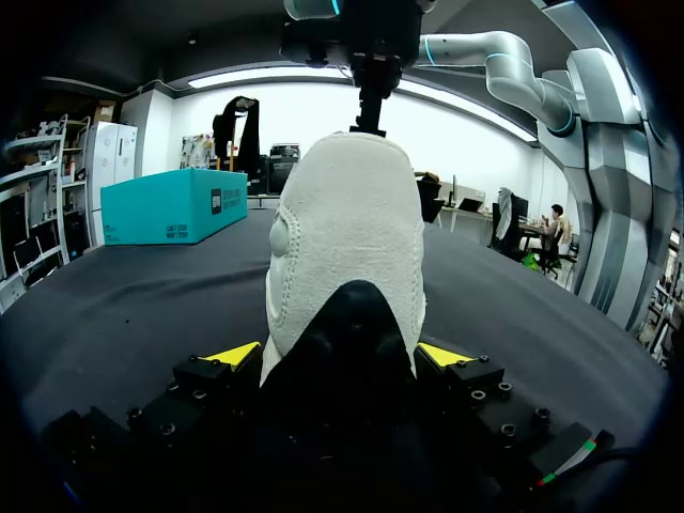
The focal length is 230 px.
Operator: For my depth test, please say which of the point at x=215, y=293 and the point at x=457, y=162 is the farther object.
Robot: My answer is the point at x=457, y=162.
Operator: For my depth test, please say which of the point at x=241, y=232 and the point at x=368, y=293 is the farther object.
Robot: My answer is the point at x=241, y=232.
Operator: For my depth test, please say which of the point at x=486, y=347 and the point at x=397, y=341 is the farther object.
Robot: My answer is the point at x=486, y=347.
